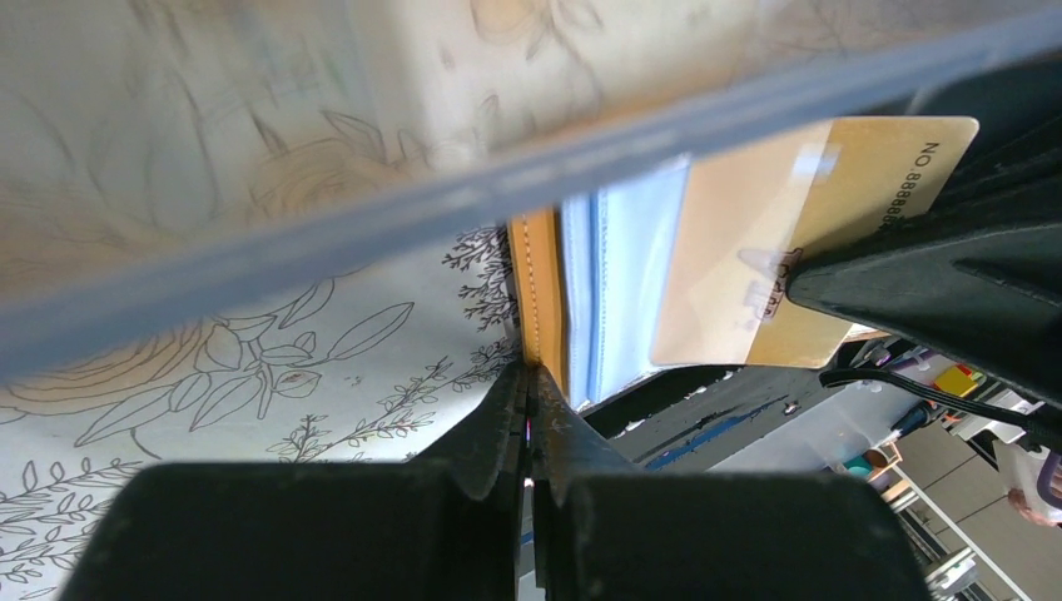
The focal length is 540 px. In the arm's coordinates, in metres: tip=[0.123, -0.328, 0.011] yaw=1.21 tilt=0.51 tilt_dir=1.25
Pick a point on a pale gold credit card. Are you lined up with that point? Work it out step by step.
Pale gold credit card: pixel (798, 193)
Going straight down, the gripper lands at: (523, 370)
Error right in the image ~ 0.066 m
Error up in the image ~ 0.047 m
Image right, in the arm's axes = (cos(yaw), sin(yaw)) = (cos(1.21), sin(1.21)) = (0.353, 0.936)
Image up, in the arm's axes = (-sin(yaw), cos(yaw)) = (-0.936, 0.353)
Move = error right * image right + error up * image up = 0.066 * (0.353, 0.936) + 0.047 * (-0.936, 0.353) = (-0.021, 0.078) m
Target = tip + move = (0.123, -0.328) + (-0.021, 0.078) = (0.102, -0.250) m
Length of the move = sqrt((-0.021)**2 + 0.078**2) = 0.081 m
Lined up (within 0.02 m)? 0.081 >= 0.02, so no
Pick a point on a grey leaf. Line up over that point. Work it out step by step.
Grey leaf: pixel (381, 324)
Going straight down, the gripper lands at: (523, 370)
Error right in the image ~ -0.032 m
Error up in the image ~ 0.038 m
Image right, in the arm's axes = (cos(yaw), sin(yaw)) = (cos(1.21), sin(1.21)) = (0.353, 0.936)
Image up, in the arm's axes = (-sin(yaw), cos(yaw)) = (-0.936, 0.353)
Move = error right * image right + error up * image up = -0.032 * (0.353, 0.936) + 0.038 * (-0.936, 0.353) = (-0.047, -0.017) m
Target = tip + move = (0.123, -0.328) + (-0.047, -0.017) = (0.076, -0.345) m
Length of the move = sqrt((-0.047)**2 + (-0.017)**2) = 0.050 m
Already lined up (within 0.02 m)? 0.050 >= 0.02, so no
